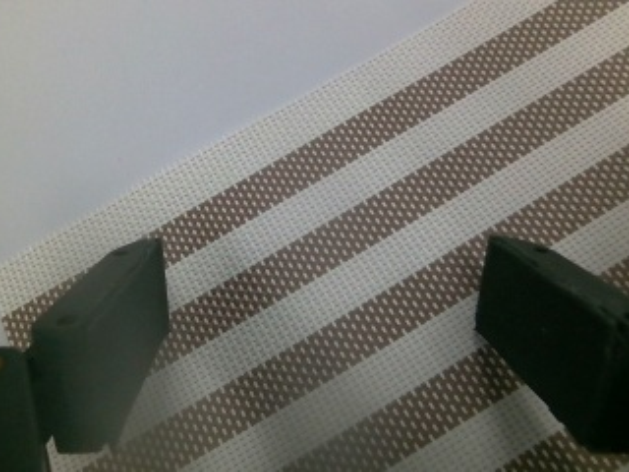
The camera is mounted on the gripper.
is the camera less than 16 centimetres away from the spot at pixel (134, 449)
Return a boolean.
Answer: true
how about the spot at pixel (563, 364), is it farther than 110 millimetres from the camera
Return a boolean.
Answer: false
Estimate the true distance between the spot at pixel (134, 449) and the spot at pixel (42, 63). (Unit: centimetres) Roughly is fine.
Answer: 12 centimetres
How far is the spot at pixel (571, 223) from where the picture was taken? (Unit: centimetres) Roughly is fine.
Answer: 11 centimetres
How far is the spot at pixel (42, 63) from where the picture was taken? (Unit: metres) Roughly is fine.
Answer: 0.13 metres
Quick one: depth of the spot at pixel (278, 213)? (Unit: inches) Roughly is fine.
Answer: 5 inches
